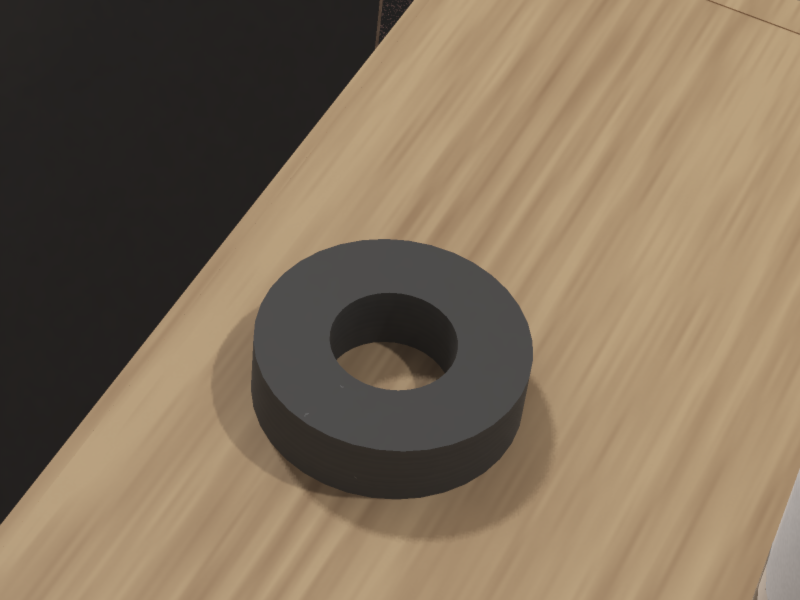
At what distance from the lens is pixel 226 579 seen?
1.666 feet

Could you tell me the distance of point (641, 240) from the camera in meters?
0.59

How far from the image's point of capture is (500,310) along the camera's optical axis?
1.793 feet

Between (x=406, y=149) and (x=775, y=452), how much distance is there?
138 millimetres

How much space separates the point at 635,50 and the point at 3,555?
25.4cm

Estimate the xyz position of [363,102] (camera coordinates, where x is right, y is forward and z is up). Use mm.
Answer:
(-10, 622, 57)

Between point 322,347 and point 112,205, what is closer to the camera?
point 322,347

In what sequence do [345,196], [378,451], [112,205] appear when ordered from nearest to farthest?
[378,451]
[345,196]
[112,205]

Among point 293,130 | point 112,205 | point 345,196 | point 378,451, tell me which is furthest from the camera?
point 293,130

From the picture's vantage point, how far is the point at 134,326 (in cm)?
134.9

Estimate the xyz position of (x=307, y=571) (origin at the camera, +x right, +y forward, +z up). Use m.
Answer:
(-0.022, 0.511, -0.064)

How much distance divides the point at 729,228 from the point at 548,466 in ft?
0.34

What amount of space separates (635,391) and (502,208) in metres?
0.07

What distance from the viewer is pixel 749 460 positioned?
54.5 centimetres

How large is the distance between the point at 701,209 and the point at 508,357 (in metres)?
0.10

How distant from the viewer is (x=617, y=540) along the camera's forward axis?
0.53m

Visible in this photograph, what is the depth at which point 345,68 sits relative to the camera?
1.63 m

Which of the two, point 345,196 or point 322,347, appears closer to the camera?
point 322,347

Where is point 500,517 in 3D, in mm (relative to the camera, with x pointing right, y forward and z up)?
(24, 527, -53)

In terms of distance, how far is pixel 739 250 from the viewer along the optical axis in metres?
0.59

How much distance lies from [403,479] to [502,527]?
1.06 inches

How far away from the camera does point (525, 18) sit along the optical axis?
0.65 meters

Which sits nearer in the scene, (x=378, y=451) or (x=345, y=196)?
(x=378, y=451)
